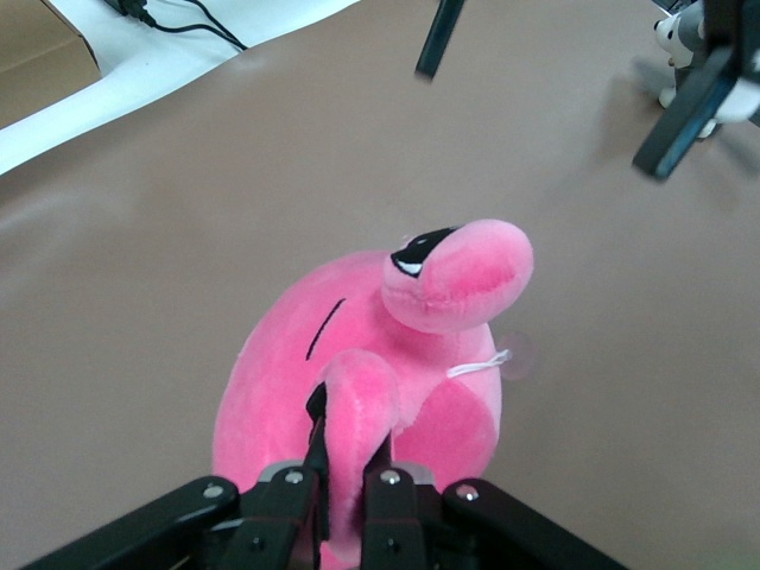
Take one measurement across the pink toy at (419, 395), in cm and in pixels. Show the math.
Real size ~ 14.9 cm
Edge pixels: (292, 286), (490, 456)
Size in pixels = sqrt((490 - 292)**2 + (456 - 286)**2) = 261 px
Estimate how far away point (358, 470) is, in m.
0.15
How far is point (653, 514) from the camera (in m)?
0.53
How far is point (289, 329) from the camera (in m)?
0.25
